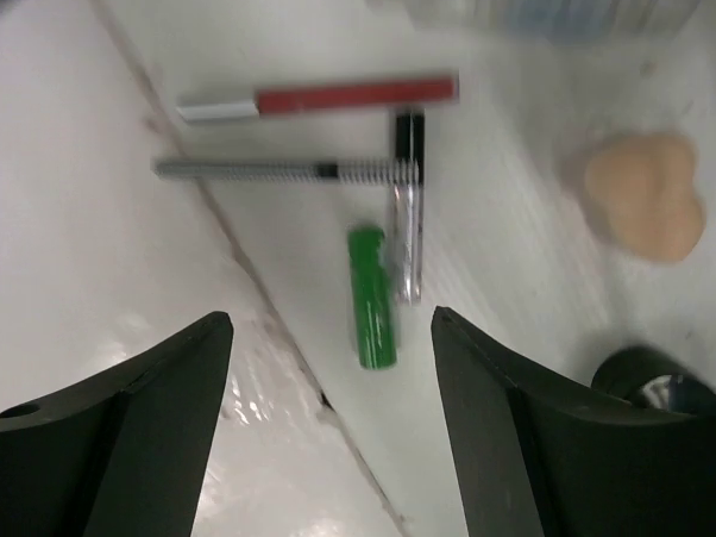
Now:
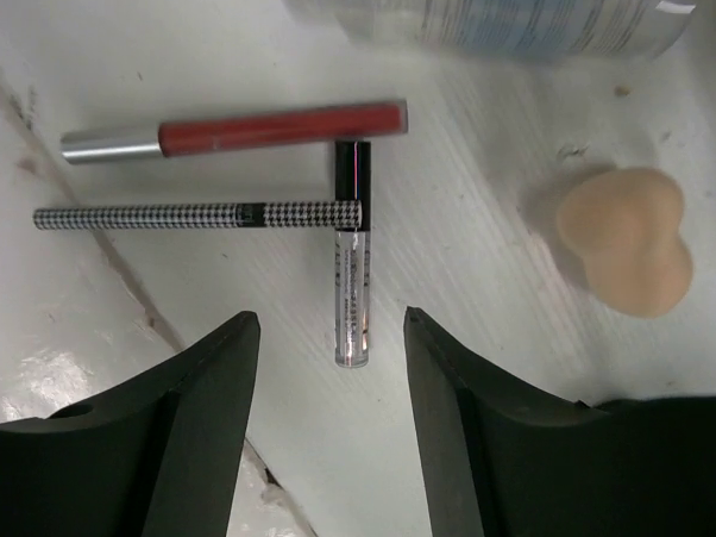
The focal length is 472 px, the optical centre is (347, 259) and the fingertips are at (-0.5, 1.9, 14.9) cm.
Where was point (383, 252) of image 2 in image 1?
[434, 205]
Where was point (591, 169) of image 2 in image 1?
[618, 136]
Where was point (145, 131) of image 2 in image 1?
[245, 97]
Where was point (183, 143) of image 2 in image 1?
[275, 108]
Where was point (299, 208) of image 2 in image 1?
[366, 164]
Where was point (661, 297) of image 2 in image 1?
[675, 243]
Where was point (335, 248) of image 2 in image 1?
[394, 200]
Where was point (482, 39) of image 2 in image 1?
[523, 22]
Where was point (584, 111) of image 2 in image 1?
[612, 86]
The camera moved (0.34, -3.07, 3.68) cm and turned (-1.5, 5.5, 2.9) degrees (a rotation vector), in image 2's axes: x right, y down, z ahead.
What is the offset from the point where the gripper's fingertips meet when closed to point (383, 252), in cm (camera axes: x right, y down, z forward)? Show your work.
Same point in image 1: (434, 205)
Lens distortion: small
Corrected for the turn = (434, 205) rotated by (1.5, -5.5, -2.9) degrees = (385, 190)
Shift in y = 190 − 252 = -62 px
Pixels from centre = 190 − 259 = -69 px
Depth = (focal length × move down − pixels from centre × move ahead) / shift = (472 × (-3.07) − (-69) × 3.68) / (-62) = (-1449.04 − (-253.92)) / (-62) = -1195.12 / (-62) = 19.3 cm
Right of the camera = (x − centre x) × depth / focal length = (383 − 347) × 19.3 / 472 = 1.5 cm
Down from the camera = (y − centre y) × depth / focal length = (252 − 259) × 19.3 / 472 = -0.3 cm
Offset = (right, down, depth) − fingertips = (1.5, -0.3, 19.3) − (-0.5, 1.9, 14.9) = (2.0, -2.2, 4.4) cm
If I closed now, would that point be between the fingertips? no
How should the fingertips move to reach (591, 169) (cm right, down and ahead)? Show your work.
Same point in image 1: (618, 136)
Lens distortion: small
Corrected for the turn = (618, 136) rotated by (1.5, -5.5, -2.9) degrees = (556, 117)
Shift in y = 117 − 169 = -52 px
Pixels from centre = 117 − 259 = -142 px
Depth = (focal length × move down − pixels from centre × move ahead) / shift = (472 × (-3.07) − (-142) × 3.68) / (-52) = (-1449.04 − (-522.56)) / (-52) = -926.48 / (-52) = 17.8 cm
Right of the camera = (x − centre x) × depth / focal length = (591 − 347) × 17.8 / 472 = 9.2 cm
Down from the camera = (y − centre y) × depth / focal length = (169 − 259) × 17.8 / 472 = -3.4 cm
Offset = (right, down, depth) − fingertips = (9.2, -3.4, 17.8) − (-0.5, 1.9, 14.9) = (9.7, -5.3, 2.9) cm
If I closed now, would that point be between the fingertips? no
